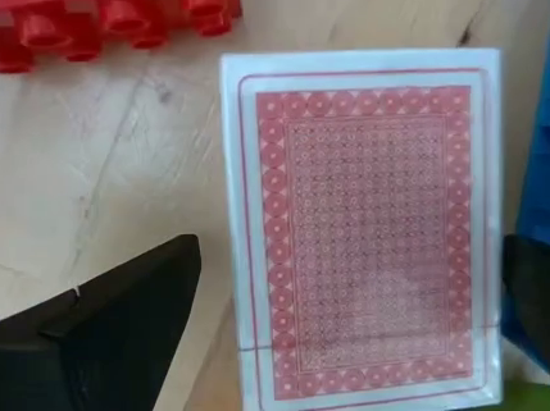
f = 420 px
From the end effector's own viewpoint, up or down to point at the red block located at (72,1)? Up.
Relative to the gripper's current aim, how far over and up or down is the card located at (362,222)? Right by 0.1 centimeters, then up by 1.1 centimeters.
Left of the end effector or right of it, where's the red block located at (72,1)? Left.
